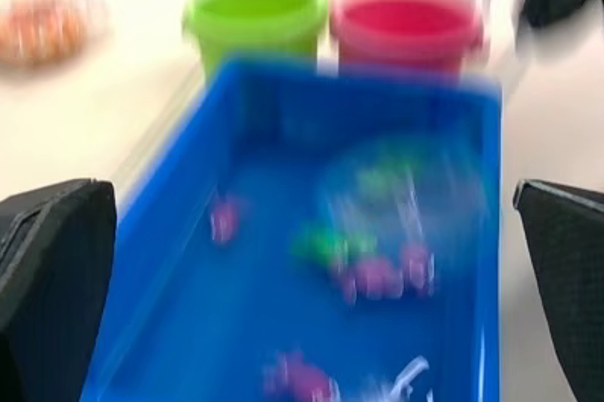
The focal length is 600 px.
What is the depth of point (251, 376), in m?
0.305
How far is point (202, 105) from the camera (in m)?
0.376
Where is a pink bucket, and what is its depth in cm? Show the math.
Location: (416, 26)
Opposite edges: (331, 19), (482, 32)
Span in pixels = sqrt((482 - 331)^2 + (32 - 19)^2) = 152 px
True span ≈ 11.6 cm
Distance = focal length * true span / span in pixels = 600 * 11.6 / 152 = 45.8 cm
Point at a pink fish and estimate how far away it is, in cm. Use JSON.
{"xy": [298, 380], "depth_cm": 29.6}
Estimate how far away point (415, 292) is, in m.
0.330
